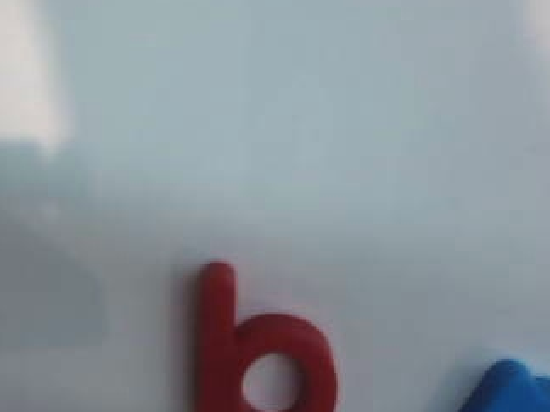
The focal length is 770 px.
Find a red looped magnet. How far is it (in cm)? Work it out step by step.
Pixel: (230, 348)
Edge pixels: (196, 357), (332, 360)
Size in pixels = √((332 - 196)² + (360 - 357)²) = 136 px
True size ≈ 2.2 cm
Depth = focal length · true size / size in pixels = 770 · 2.2 / 136 = 12.5 cm
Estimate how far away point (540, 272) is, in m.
0.123
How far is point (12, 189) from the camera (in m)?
0.122
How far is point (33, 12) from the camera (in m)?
0.113
